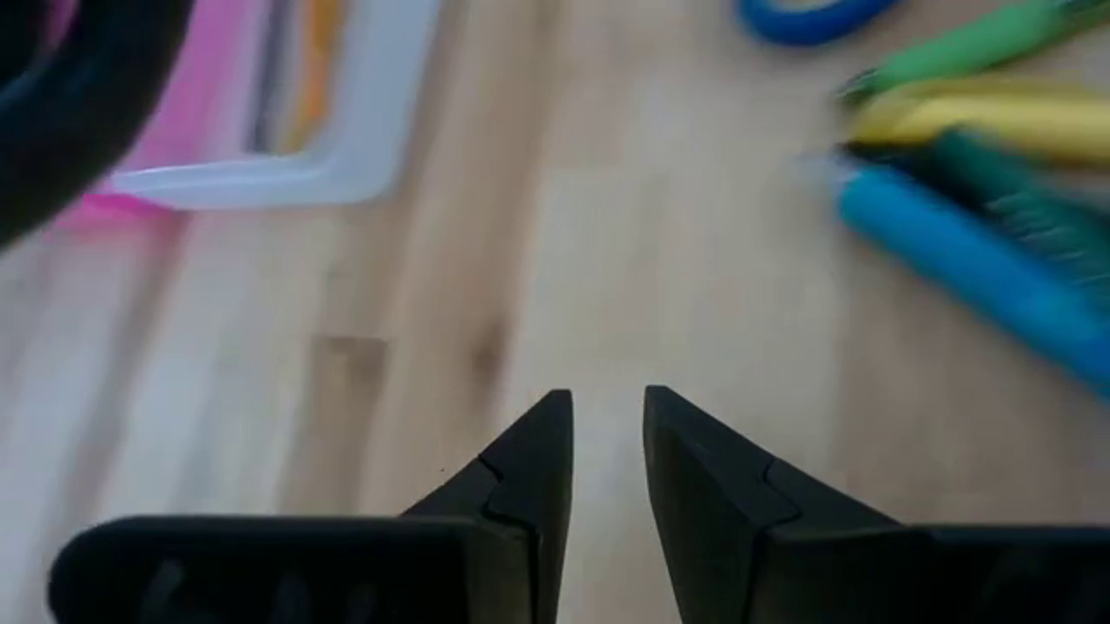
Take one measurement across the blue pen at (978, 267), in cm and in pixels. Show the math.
Physical size: about 1.4 cm
Endpoints: (959, 297), (999, 236)
Apparent size = sqrt((999 - 959)^2 + (297 - 236)^2) = 73 px
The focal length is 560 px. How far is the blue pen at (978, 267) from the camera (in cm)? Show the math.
Distance = focal length * physical size / apparent size = 560 * 1.4 / 73 = 10.7 cm
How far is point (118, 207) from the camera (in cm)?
25.5
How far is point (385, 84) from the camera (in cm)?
19.0
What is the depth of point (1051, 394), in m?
0.112
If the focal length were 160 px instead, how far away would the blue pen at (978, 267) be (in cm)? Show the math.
Distance = focal length * physical size / apparent size = 160 * 1.4 / 73 = 3.1 cm
